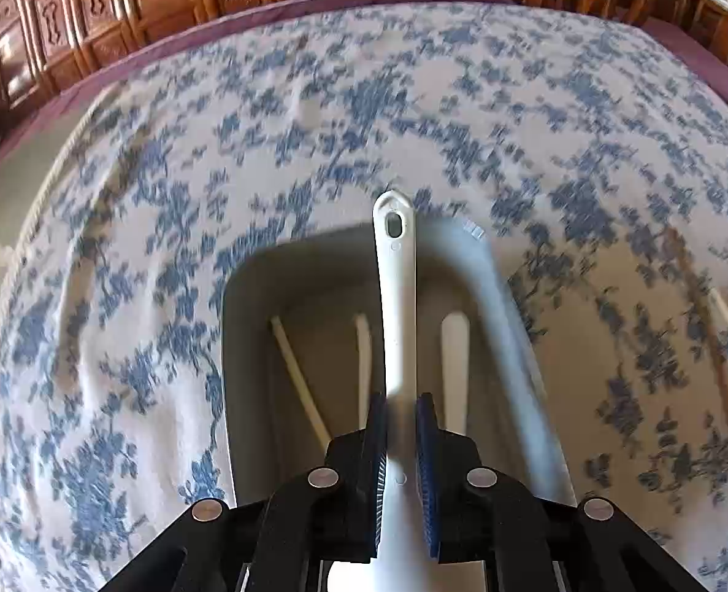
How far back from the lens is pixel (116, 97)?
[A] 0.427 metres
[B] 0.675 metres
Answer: [A] 0.427 metres
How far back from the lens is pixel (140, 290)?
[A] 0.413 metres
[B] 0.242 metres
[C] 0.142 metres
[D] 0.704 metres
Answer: [B] 0.242 metres
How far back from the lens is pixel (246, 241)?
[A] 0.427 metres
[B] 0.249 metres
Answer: [B] 0.249 metres
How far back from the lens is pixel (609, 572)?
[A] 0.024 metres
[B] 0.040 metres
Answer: [B] 0.040 metres
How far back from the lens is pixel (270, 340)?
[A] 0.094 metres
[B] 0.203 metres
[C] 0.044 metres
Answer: [B] 0.203 metres
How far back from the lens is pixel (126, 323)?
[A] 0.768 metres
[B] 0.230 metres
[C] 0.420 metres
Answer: [B] 0.230 metres
